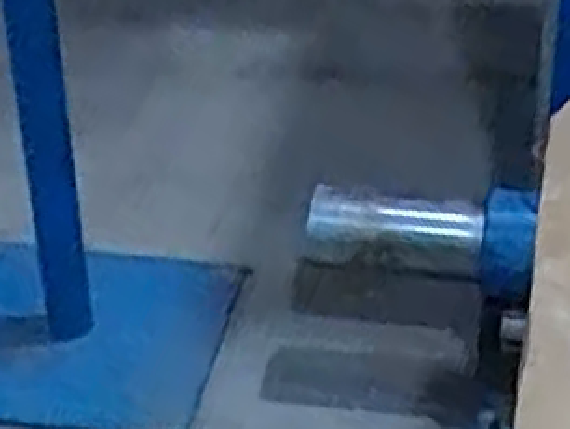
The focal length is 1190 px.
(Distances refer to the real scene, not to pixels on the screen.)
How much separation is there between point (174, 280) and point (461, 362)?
0.53 m

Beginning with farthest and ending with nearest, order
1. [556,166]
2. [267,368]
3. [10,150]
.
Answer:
[10,150], [267,368], [556,166]

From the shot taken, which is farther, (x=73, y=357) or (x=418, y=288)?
(x=73, y=357)

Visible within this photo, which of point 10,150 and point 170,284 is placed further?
point 10,150

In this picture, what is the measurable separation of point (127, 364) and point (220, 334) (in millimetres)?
145

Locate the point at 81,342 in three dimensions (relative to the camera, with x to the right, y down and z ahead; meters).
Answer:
(-0.305, 0.190, 1.853)

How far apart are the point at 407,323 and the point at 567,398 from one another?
1.08 metres

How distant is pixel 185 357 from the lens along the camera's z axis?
1848 millimetres

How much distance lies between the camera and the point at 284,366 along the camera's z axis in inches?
70.06

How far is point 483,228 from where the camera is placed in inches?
60.51

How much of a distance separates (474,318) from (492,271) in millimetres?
91

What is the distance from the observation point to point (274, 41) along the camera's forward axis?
269.5cm

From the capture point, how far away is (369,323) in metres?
1.76

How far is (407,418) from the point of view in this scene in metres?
1.64

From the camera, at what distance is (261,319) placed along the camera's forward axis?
6.098 ft

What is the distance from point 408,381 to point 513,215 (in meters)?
0.34

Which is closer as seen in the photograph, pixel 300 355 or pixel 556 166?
pixel 556 166

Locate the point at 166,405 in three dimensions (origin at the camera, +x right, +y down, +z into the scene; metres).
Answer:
(-0.168, 0.273, 1.769)

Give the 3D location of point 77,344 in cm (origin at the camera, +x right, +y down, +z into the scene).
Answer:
(-31.0, 19.2, 185.1)

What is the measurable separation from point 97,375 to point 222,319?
209 mm

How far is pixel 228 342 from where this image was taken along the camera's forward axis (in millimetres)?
1842

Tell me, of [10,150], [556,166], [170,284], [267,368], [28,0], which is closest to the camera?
[556,166]

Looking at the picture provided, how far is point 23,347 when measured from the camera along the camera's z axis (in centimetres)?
183.8
